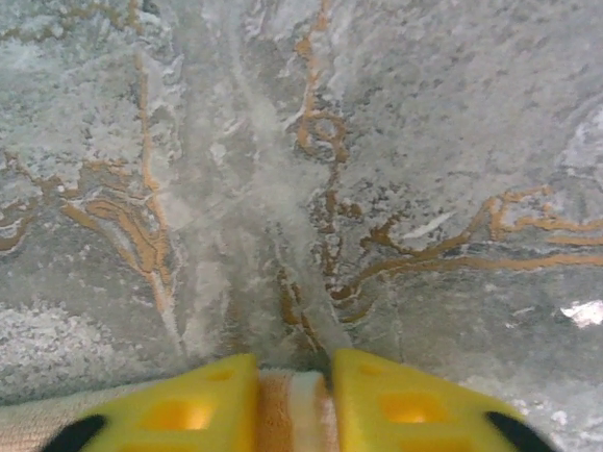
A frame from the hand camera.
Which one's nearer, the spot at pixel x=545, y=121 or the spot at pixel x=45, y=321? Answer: spot at pixel x=545, y=121
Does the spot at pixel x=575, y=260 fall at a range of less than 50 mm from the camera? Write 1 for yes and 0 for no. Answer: 0
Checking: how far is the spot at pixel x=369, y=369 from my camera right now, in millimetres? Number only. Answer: 82
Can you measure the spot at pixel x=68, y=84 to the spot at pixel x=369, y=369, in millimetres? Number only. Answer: 89
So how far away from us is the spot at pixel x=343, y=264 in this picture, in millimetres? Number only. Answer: 88
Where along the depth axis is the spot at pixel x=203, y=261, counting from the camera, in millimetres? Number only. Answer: 94
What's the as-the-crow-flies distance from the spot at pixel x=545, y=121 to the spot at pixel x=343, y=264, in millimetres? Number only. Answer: 47
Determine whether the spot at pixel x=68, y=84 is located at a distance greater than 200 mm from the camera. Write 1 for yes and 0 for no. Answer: 0
